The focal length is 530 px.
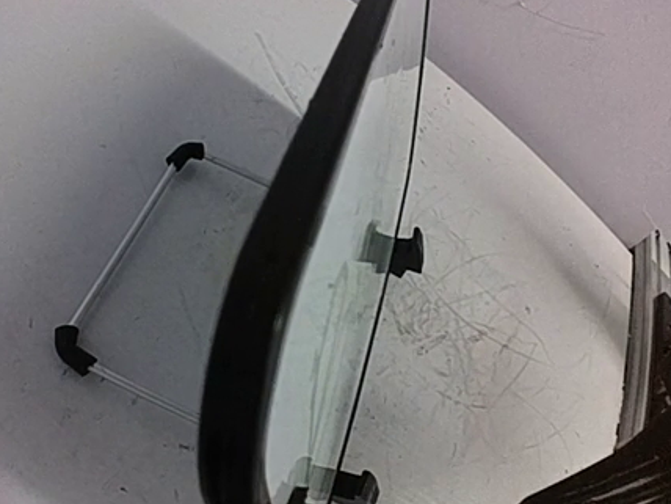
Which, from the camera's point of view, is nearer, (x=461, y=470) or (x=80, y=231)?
(x=80, y=231)

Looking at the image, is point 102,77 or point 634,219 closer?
point 102,77

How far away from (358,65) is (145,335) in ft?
0.705

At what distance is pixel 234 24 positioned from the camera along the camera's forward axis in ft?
1.424

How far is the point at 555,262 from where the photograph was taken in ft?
1.556

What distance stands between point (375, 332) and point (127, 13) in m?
0.312

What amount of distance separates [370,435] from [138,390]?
0.425 ft

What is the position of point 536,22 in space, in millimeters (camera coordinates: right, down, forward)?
(223, -244, 518)

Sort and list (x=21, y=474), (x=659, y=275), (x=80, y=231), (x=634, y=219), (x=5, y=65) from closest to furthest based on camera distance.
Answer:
(x=21, y=474)
(x=80, y=231)
(x=5, y=65)
(x=659, y=275)
(x=634, y=219)

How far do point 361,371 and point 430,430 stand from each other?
0.187 feet

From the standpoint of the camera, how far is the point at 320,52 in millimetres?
472

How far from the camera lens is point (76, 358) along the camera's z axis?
0.739 ft

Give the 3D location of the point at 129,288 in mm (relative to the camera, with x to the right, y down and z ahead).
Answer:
(-106, 19, 261)

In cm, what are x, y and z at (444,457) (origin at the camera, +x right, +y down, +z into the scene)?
(6.8, 12.2, 30.2)

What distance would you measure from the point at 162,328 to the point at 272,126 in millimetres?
185

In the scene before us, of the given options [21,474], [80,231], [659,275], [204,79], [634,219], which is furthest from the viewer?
[634,219]

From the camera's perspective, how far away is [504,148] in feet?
1.781

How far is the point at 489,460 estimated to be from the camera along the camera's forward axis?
1.042 feet

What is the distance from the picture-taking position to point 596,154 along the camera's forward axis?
569 mm

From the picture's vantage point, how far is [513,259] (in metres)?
0.441

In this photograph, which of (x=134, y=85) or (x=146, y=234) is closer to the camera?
(x=146, y=234)

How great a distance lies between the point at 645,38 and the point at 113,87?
20.06 inches

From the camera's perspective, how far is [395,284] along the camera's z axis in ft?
1.170
